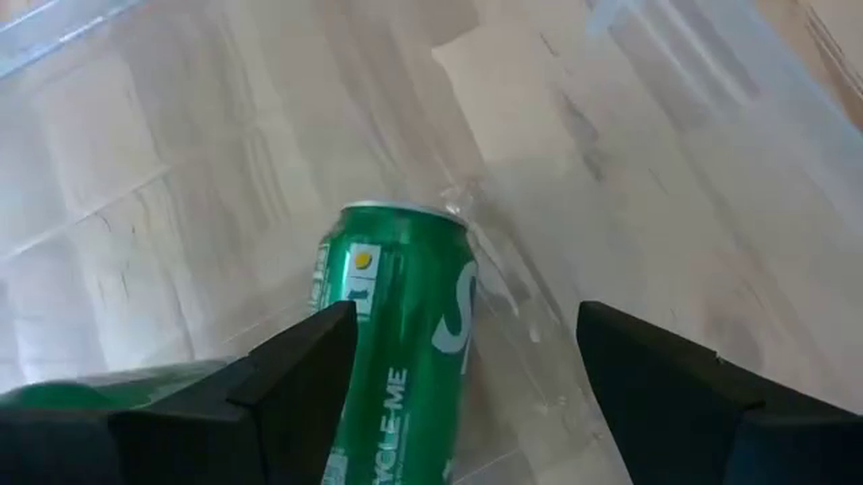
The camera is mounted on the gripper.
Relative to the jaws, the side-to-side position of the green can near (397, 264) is 0.021 metres left.
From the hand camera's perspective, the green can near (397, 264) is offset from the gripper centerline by 0.008 metres up.
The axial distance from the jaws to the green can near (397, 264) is 0.018 metres.
